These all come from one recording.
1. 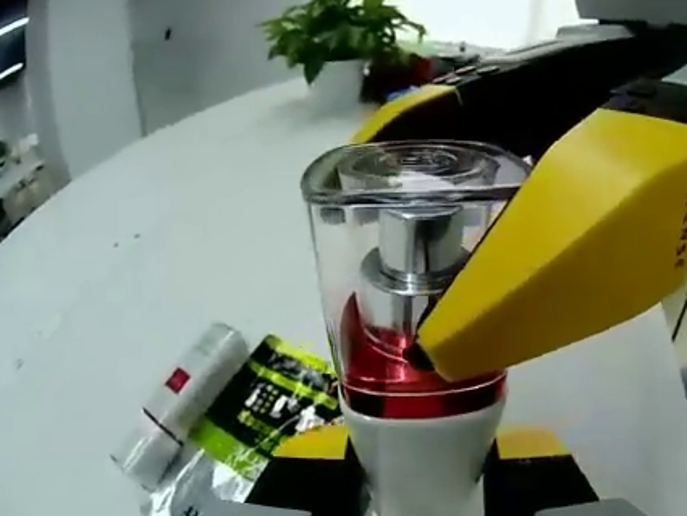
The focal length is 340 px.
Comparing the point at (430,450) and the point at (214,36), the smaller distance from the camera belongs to the point at (430,450).
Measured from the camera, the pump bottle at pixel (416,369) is 62 millimetres away.
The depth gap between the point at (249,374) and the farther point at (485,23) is 1319 millimetres.
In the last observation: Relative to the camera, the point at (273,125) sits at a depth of 722 millimetres.
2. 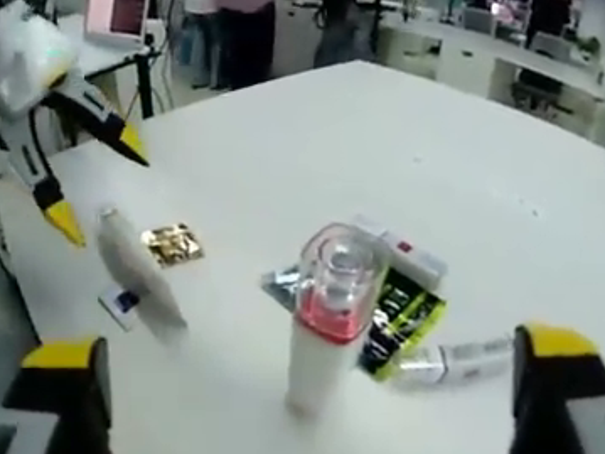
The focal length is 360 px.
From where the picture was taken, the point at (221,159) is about 549 millimetres away.
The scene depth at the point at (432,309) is 337 millimetres.
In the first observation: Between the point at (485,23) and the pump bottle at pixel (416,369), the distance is 2168 millimetres.
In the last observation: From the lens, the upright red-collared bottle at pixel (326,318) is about 177 millimetres away.
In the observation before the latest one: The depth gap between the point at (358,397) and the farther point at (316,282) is 218 millimetres.
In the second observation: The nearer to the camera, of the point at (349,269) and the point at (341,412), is the point at (349,269).
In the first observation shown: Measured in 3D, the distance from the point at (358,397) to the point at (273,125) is 748 millimetres.
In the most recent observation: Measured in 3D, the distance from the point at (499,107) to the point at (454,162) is 477 millimetres.
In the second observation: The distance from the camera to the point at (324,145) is 600 millimetres.
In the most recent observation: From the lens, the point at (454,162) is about 586 millimetres away.
